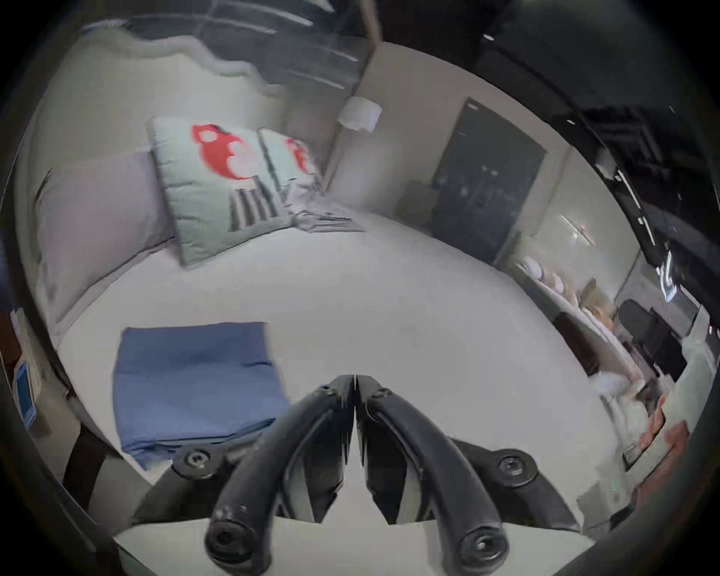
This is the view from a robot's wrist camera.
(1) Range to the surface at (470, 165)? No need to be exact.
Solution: 2.31 meters
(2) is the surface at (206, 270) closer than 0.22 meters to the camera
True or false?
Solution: false
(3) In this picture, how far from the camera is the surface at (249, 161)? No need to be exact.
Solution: 0.47 meters
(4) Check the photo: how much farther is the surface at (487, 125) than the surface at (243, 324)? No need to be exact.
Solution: 1.67 meters
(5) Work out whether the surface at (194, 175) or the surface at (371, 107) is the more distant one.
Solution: the surface at (371, 107)
